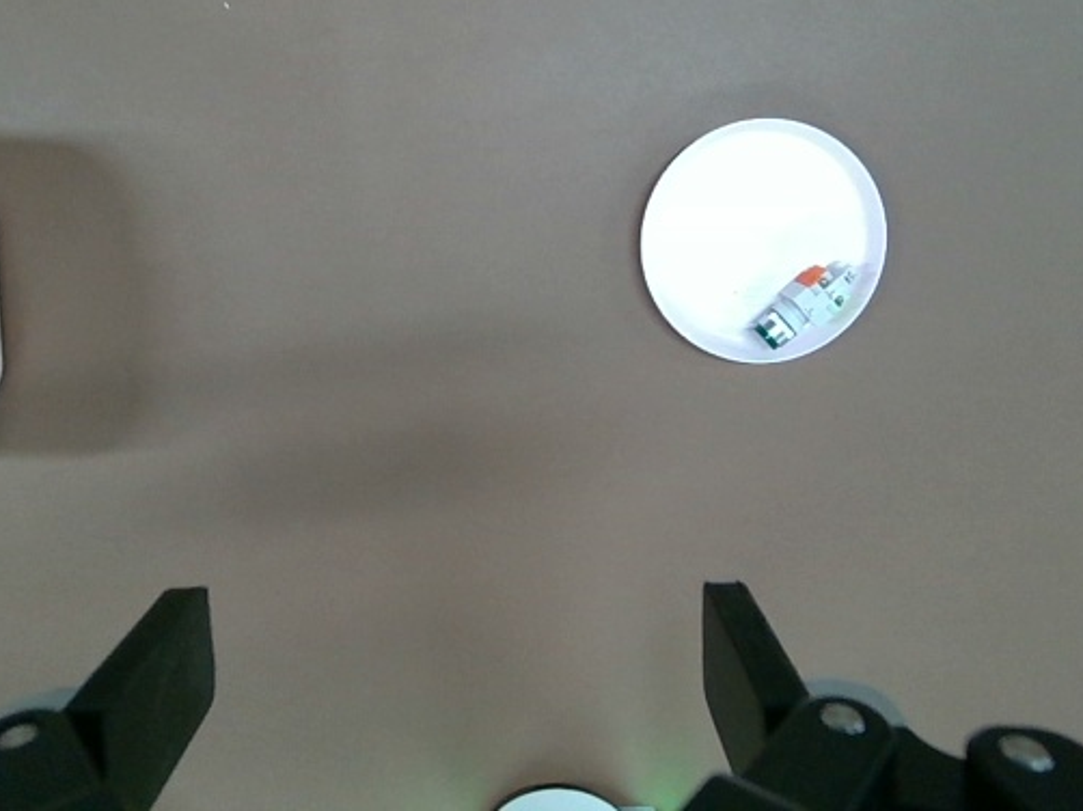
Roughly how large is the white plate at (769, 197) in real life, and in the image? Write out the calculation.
Actual size: about 18.4 cm
Opposite edges: (641, 240), (885, 240)
Size in pixels = 885 - 641 = 244 px
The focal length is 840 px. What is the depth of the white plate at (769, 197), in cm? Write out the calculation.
Depth = focal length * actual size / size in pixels = 840 * 18.4 / 244 = 63.3 cm
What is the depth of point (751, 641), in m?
0.125
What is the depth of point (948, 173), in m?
0.633
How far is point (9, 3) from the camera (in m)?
0.630
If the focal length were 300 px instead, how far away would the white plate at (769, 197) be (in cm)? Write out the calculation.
Depth = focal length * actual size / size in pixels = 300 * 18.4 / 244 = 22.6 cm
